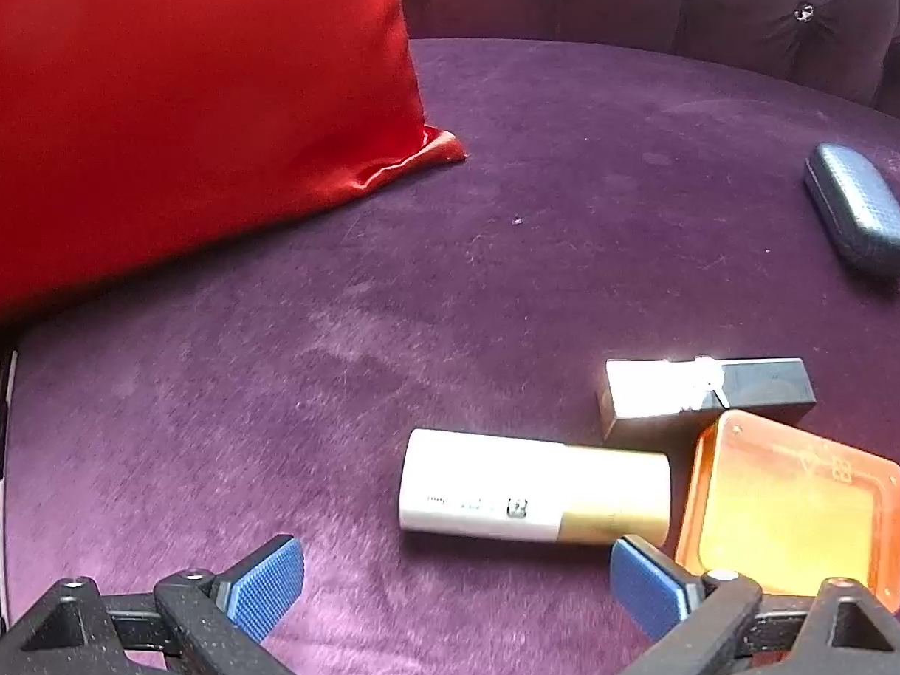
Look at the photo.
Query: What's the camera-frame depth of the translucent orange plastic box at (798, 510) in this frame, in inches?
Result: around 5.8 in
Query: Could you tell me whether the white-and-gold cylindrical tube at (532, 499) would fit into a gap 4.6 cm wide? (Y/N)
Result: Y
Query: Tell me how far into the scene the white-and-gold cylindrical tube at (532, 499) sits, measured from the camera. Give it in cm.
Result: around 15.4 cm
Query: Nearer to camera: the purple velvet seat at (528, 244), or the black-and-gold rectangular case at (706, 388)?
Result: the black-and-gold rectangular case
